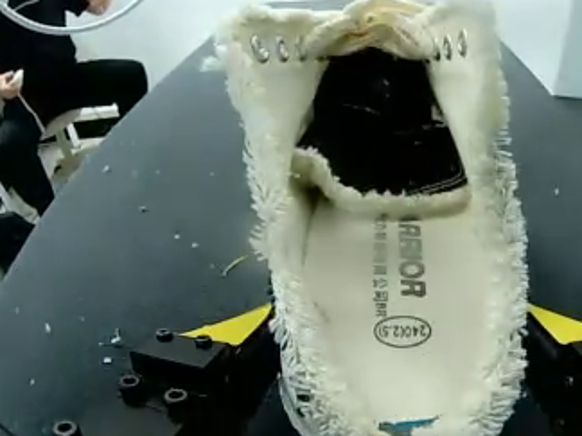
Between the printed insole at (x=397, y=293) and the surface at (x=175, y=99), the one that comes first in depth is the printed insole at (x=397, y=293).
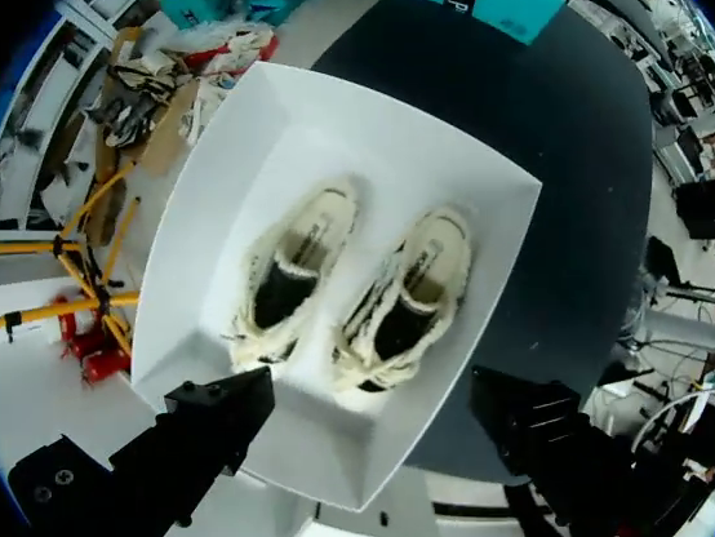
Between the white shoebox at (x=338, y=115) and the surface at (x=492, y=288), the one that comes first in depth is the surface at (x=492, y=288).
